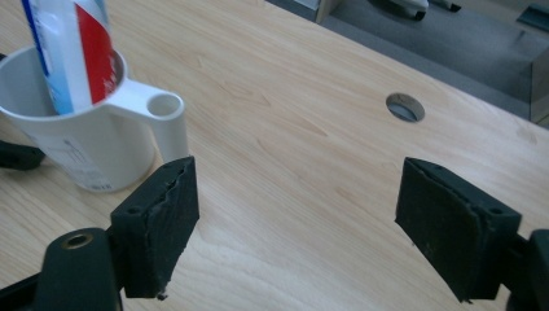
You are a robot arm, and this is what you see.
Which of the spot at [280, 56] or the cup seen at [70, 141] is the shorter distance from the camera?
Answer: cup seen at [70, 141]
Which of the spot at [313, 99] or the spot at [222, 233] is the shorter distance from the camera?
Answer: spot at [222, 233]
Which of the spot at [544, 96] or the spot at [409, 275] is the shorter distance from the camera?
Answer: spot at [409, 275]
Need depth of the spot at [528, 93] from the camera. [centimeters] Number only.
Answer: 141.8
